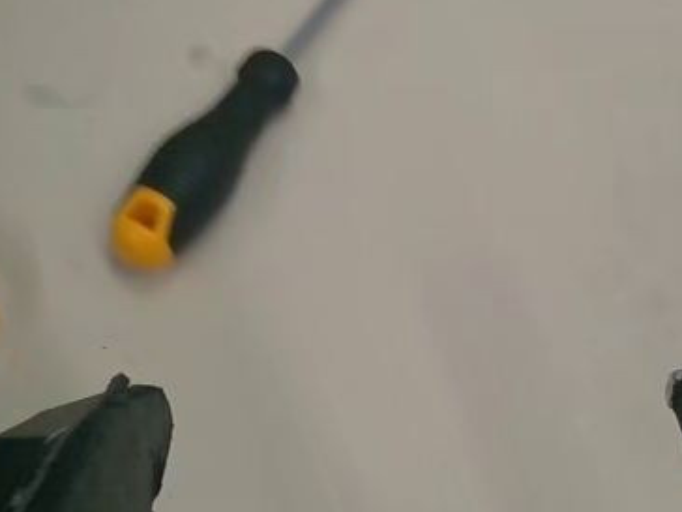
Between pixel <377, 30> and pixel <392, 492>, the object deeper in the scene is pixel <377, 30>.
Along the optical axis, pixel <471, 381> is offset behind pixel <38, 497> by 0.155 m.
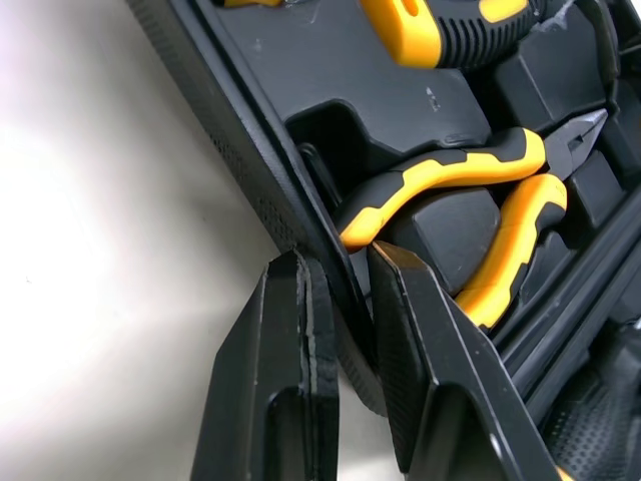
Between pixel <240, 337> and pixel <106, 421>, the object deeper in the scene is pixel <106, 421>.
